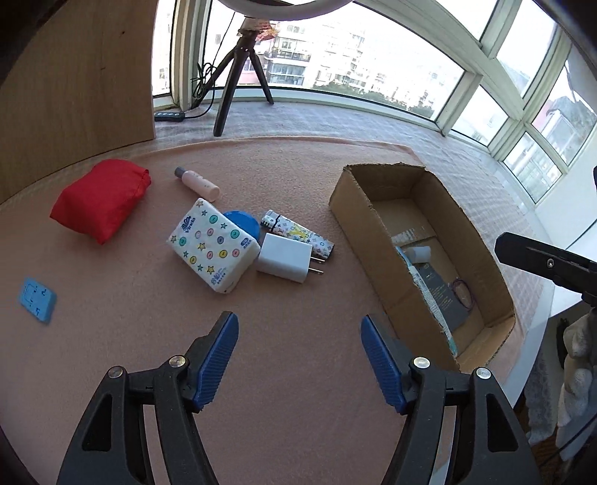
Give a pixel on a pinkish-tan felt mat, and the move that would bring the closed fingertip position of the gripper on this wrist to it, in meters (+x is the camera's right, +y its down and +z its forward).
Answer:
(261, 373), offset (-0.031, 0.063, 0.038)

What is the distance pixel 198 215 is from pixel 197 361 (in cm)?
14.4

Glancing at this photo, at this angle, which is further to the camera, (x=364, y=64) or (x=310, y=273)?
(x=364, y=64)

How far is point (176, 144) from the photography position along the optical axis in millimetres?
293

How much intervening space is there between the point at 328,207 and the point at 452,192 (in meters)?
0.35

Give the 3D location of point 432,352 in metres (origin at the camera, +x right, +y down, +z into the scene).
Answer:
(0.118, 0.087, 0.165)

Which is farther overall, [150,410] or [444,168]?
[444,168]

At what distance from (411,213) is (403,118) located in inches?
19.92

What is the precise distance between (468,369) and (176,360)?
0.800 ft

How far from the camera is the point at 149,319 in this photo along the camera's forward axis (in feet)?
0.54

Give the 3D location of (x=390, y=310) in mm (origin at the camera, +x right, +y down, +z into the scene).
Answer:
(92, 57, 215)

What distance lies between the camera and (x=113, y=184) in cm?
18.2

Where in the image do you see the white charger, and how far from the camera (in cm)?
[284,257], 20.5 cm

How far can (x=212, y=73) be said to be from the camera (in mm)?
296

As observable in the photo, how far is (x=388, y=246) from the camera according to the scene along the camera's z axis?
0.20 m

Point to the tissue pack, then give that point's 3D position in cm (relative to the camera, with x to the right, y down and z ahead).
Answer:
(213, 244), at (-7.1, -0.8, 18.0)

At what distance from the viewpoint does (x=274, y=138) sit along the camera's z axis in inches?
13.44

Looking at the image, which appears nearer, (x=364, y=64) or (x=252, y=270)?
(x=252, y=270)

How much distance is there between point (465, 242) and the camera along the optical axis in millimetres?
264

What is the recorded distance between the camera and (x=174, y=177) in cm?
25.4
